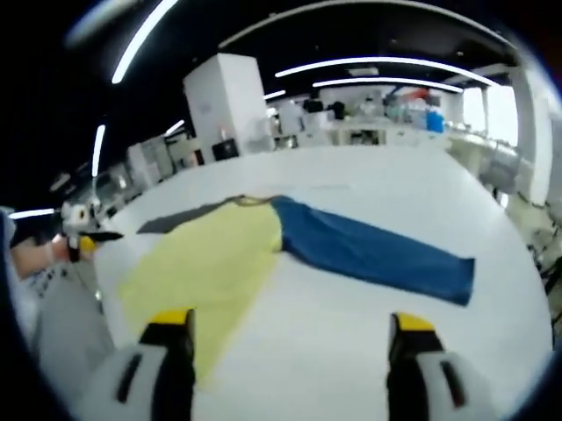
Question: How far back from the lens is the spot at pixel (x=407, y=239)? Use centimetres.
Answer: Depth: 25.6cm.

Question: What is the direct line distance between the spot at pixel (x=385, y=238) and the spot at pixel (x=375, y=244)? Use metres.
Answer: Close to 0.025m.

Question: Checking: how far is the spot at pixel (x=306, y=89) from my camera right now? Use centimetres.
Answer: 486.3cm from the camera.

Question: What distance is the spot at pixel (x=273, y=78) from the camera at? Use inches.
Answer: 164.5in.

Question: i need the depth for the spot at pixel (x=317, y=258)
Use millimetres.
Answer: It's 267mm away.

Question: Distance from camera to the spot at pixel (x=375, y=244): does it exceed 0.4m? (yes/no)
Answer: No

